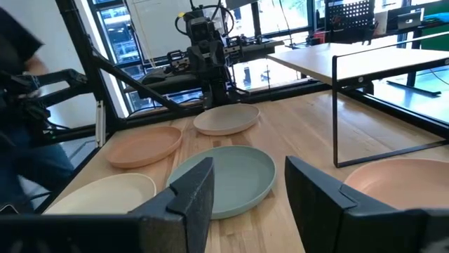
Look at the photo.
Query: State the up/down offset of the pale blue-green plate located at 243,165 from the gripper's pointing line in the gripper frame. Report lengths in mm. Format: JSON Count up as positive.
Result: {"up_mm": -163}
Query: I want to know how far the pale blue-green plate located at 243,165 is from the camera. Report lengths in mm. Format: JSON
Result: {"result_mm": 427}
